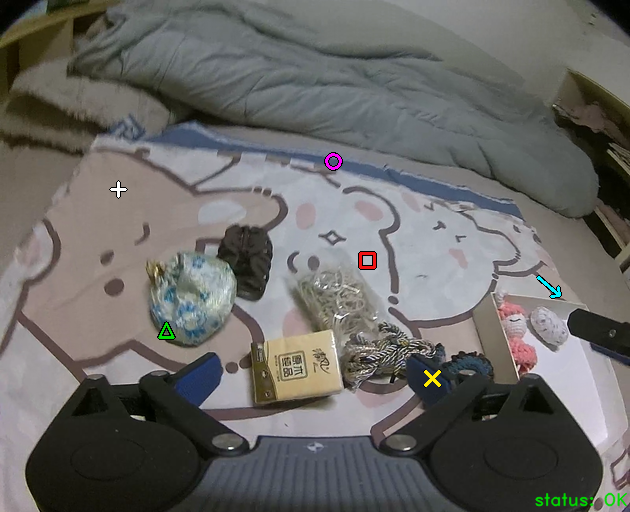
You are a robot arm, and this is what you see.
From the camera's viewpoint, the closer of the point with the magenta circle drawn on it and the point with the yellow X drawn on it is the point with the yellow X drawn on it.
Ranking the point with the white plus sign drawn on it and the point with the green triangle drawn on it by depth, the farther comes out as the point with the white plus sign drawn on it.
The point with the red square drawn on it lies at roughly 38.2 centimetres from the camera.
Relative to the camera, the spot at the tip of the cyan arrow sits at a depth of 45.7 centimetres.
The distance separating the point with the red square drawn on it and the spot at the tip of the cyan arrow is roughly 45.0 centimetres.
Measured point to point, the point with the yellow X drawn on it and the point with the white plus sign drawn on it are 44.3 centimetres apart.
